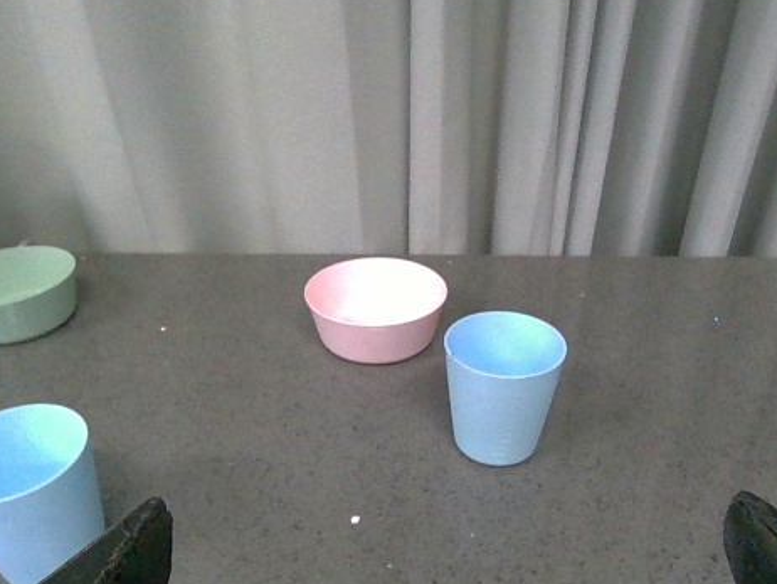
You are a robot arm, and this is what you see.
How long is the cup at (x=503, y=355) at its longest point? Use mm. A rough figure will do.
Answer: 103
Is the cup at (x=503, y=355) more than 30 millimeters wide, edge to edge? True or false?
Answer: True.
